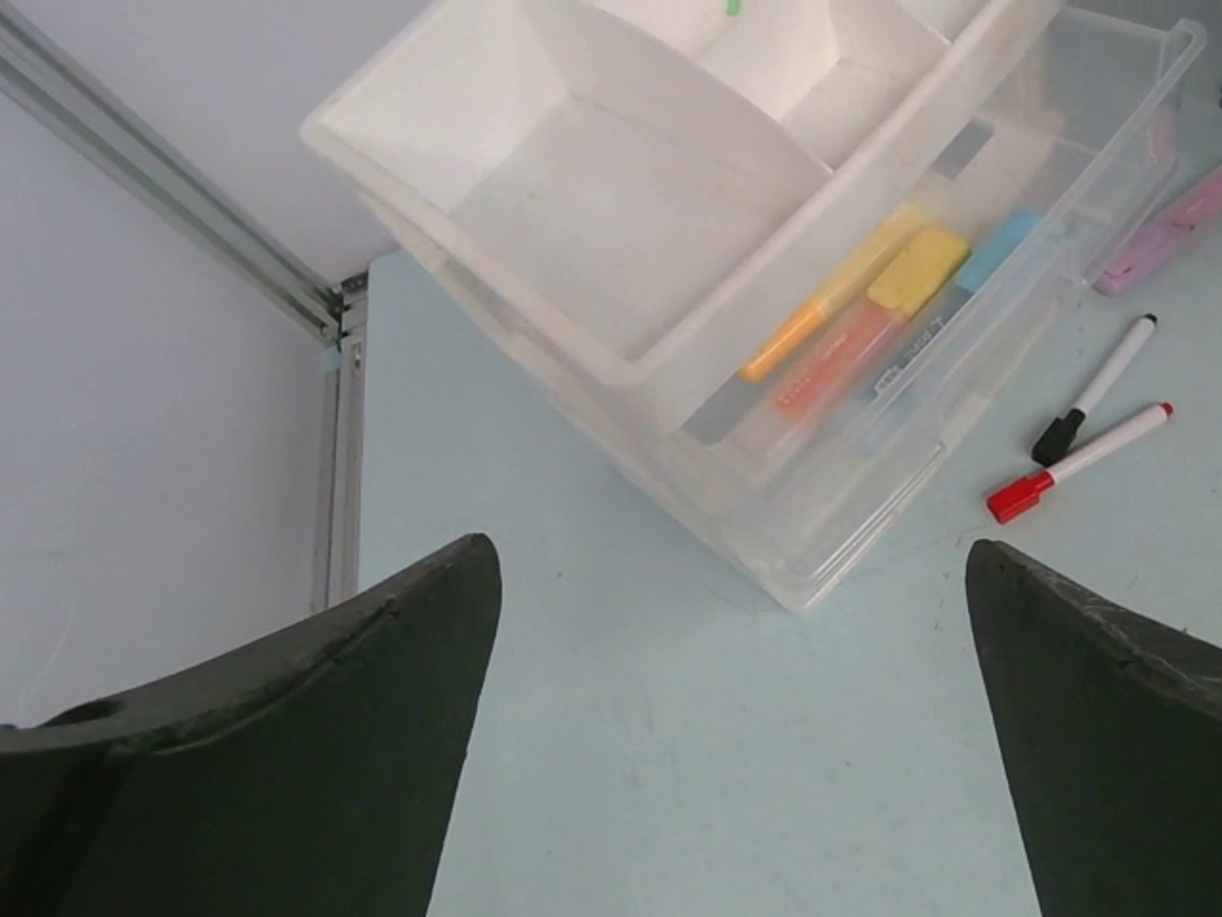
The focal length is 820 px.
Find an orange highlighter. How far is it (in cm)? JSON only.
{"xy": [869, 329], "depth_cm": 31.3}
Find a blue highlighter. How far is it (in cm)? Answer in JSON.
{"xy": [991, 253], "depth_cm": 31.1}
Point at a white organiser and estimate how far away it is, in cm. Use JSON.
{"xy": [632, 161], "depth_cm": 31.5}
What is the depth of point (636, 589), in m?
0.47
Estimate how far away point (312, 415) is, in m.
0.66
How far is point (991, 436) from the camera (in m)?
0.44
